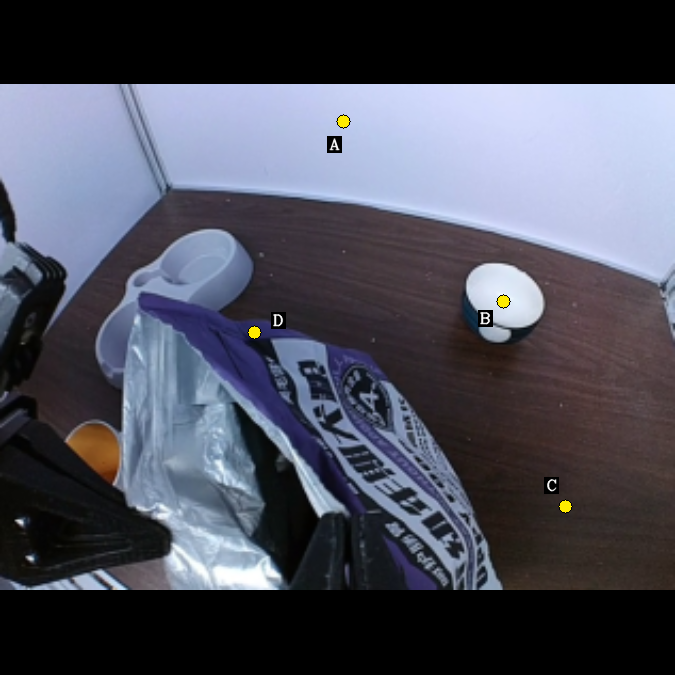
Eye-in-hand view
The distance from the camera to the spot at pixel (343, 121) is 550 millimetres.
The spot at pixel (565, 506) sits 322 millimetres from the camera.
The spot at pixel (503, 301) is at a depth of 468 millimetres.
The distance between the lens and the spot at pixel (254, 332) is 178 millimetres.
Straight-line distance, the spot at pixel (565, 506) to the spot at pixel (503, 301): 284 millimetres.
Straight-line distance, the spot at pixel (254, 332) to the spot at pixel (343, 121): 527 millimetres.
